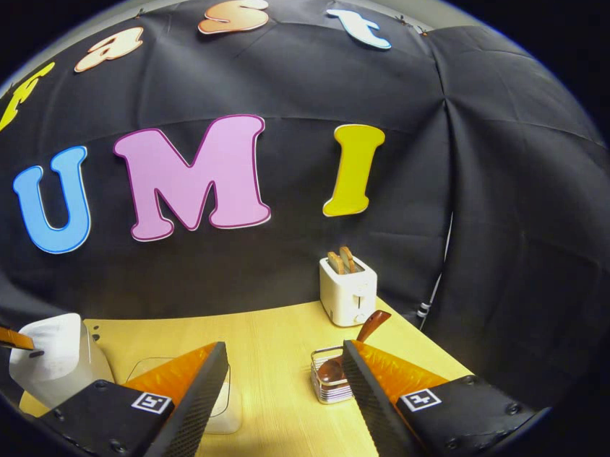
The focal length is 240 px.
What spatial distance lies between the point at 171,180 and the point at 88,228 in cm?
27.9

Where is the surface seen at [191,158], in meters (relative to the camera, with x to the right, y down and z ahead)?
(-0.243, -0.180, 0.447)

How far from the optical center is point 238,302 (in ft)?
2.11

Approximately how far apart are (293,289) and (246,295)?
0.15 metres

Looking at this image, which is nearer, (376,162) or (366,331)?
(366,331)

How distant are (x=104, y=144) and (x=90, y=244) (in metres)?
0.30

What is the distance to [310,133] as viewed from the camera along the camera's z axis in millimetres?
528

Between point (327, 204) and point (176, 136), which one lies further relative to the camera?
point (327, 204)

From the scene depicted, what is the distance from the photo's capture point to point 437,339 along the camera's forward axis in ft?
2.13

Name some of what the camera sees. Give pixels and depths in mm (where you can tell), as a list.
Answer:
- rice container [225,413]: 266 mm
- wooden table [276,341]: 528 mm
- cooker [55,356]
- white toaster [348,291]: 552 mm
- holder [330,389]: 286 mm

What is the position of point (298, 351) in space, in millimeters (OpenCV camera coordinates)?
(-9, 333, 485)

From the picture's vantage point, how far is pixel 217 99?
420 mm

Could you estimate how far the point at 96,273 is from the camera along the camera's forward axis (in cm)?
45.6

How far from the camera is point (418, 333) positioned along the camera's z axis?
498 millimetres

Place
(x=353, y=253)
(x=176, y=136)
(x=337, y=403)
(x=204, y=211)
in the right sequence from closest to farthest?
(x=337, y=403) → (x=176, y=136) → (x=204, y=211) → (x=353, y=253)

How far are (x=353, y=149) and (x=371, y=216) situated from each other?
0.24 m

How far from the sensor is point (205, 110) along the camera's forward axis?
16.52 inches

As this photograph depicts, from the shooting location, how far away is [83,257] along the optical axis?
41.7 cm
